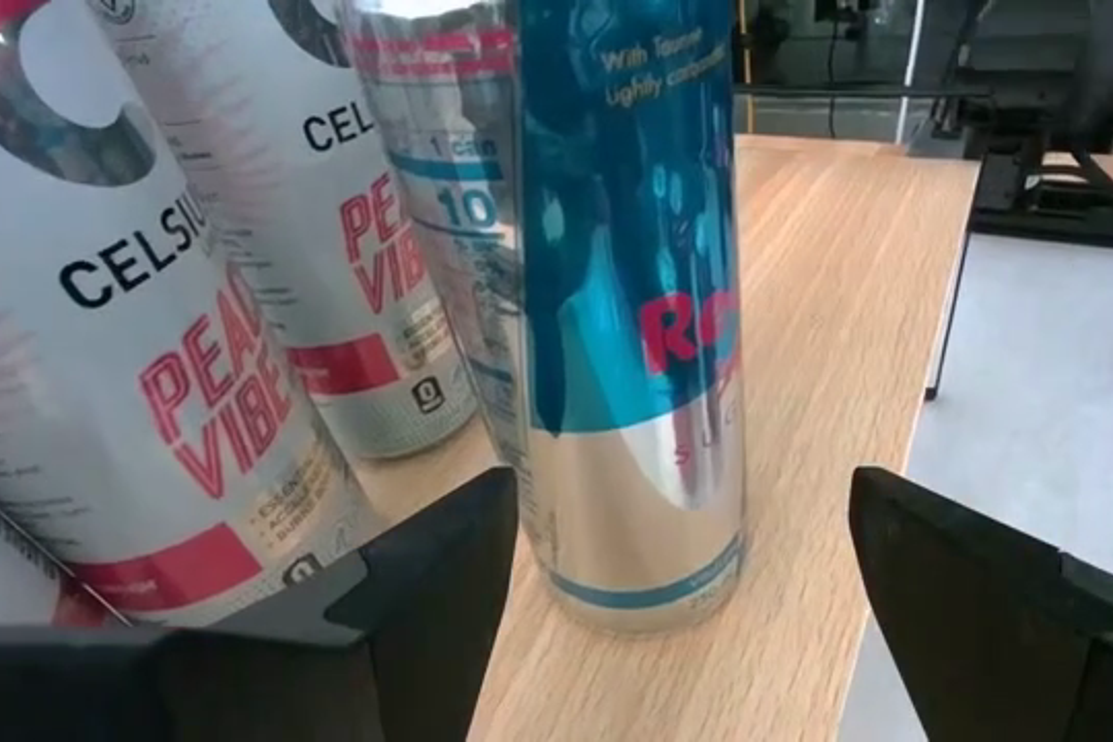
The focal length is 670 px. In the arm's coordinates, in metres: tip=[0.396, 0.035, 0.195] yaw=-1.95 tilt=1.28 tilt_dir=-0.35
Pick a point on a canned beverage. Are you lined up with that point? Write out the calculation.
Canned beverage: at (143, 442)
Where the gripper would land, going straight down: (694, 666)
Offset right in the picture ≈ -0.092 m
Offset up in the picture ≈ 0.009 m
Picture right, in the arm's axes = (cos(yaw), sin(yaw)) = (cos(-1.95), sin(-1.95)) = (-0.370, -0.929)
Picture up, in the arm's axes = (-sin(yaw), cos(yaw)) = (0.929, -0.370)
Move = offset right × picture right + offset up × picture up = -0.092 × (-0.370, -0.929) + 0.009 × (0.929, -0.370) = (0.042, 0.082) m
Goal = tip + move = (0.396, 0.035) + (0.042, 0.082) = (0.438, 0.117) m
Length of the move = √(0.042² + 0.082²) = 0.092 m
Lined up (within 0.02 m)? 0.092 ≥ 0.02, so no
